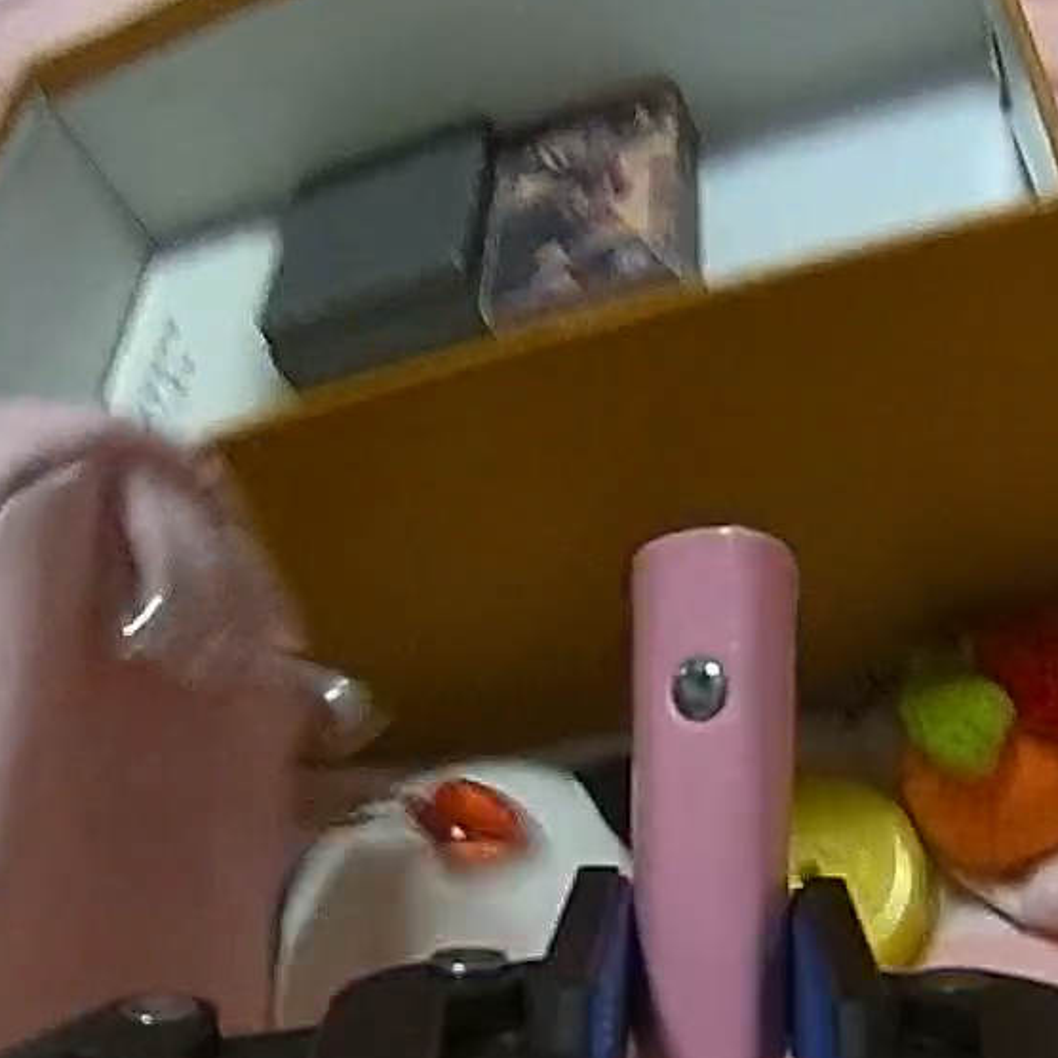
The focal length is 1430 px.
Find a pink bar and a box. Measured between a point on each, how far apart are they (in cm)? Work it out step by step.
Pink bar: at (714, 590), depth ≈ 14.0 cm
Box: at (883, 377), depth ≈ 23.5 cm
Offset across the image ≈ 4.4 cm
Depth offset = 23.5 - 14.0 = 9.5 cm
Distance = sqrt(offset across the image^2 + depth offset^2) = sqrt(4.4^2 + 9.5^2) = 10.5 cm
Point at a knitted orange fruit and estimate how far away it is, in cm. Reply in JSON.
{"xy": [999, 822], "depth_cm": 27.3}
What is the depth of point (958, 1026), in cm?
9.6
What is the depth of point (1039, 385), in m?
0.237
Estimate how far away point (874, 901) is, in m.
0.283
